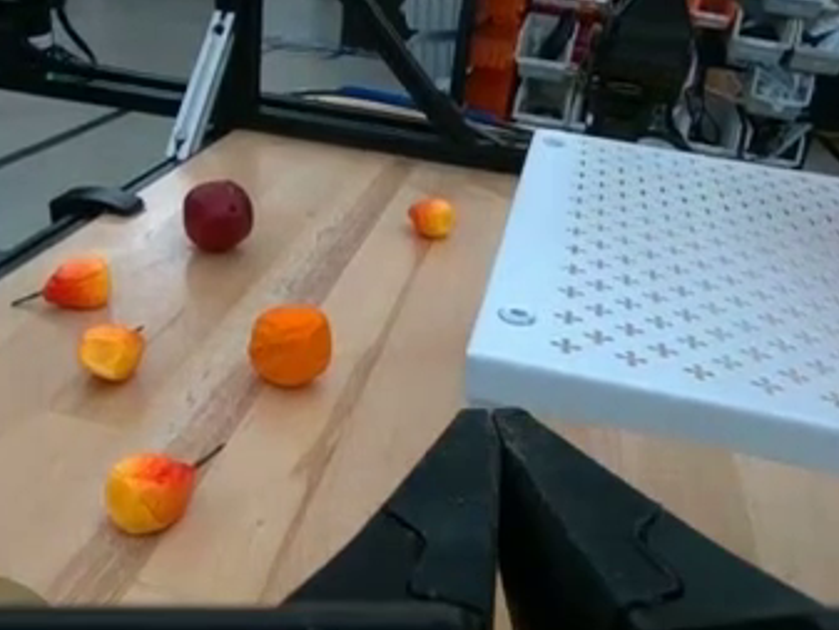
How far are you from the small orange fruit at (292, 339)? Measure from the fingertips. Round it. -> Roughly 29 centimeters.
The dark-red ball at (220, 215): left or right of the hand? -> Left.
find the forward offset of the dark-red ball at (220, 215) from the fingertips along the gripper's pointing direction
Round it. -> Roughly 42 centimeters.
